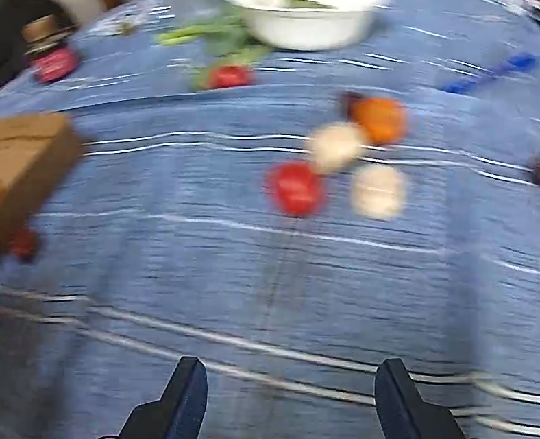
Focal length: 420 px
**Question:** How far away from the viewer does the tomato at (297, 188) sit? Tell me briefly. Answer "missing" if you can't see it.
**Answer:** The z-distance from the camera to the tomato at (297, 188) is 0.229 m.

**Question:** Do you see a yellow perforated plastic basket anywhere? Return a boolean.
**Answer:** false

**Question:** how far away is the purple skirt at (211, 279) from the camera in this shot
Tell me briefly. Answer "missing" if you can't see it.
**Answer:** missing

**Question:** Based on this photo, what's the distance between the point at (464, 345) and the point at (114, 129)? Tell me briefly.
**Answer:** The straight-line distance between the point at (464, 345) and the point at (114, 129) is 0.327 m.

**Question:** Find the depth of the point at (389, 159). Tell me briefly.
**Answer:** From the viewpoint of this photo, the point at (389, 159) is 0.263 m away.

